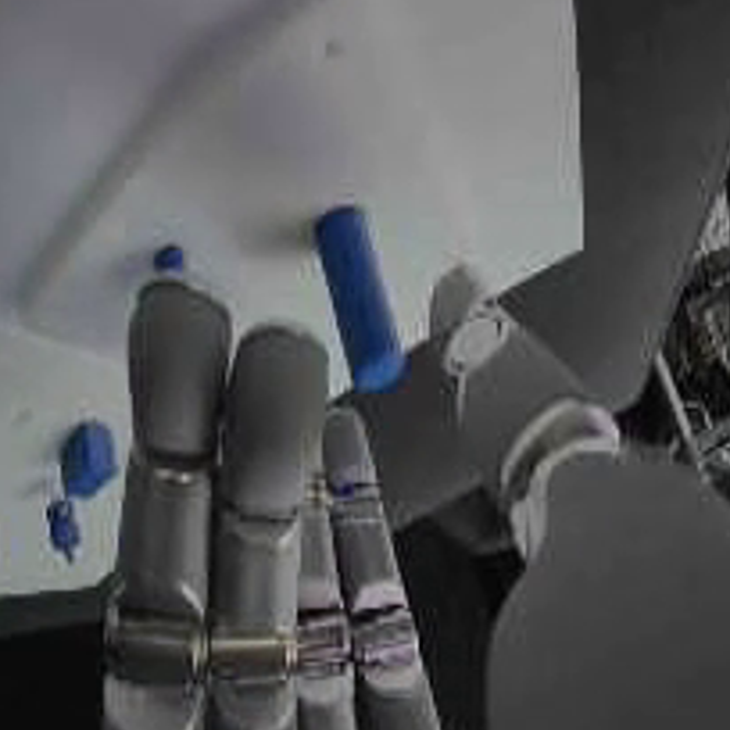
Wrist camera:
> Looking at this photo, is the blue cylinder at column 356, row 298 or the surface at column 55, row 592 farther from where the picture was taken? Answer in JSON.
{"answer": "surface at column 55, row 592"}
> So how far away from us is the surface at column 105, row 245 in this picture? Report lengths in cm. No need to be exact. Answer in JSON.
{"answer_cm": 12}
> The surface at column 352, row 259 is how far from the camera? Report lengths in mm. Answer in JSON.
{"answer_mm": 139}
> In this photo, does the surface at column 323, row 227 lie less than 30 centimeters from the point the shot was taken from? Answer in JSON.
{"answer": true}
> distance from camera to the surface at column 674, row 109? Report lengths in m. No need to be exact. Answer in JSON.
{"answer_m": 0.16}
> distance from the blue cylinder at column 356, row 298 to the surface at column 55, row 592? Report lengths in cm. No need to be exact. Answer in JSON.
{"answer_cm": 34}
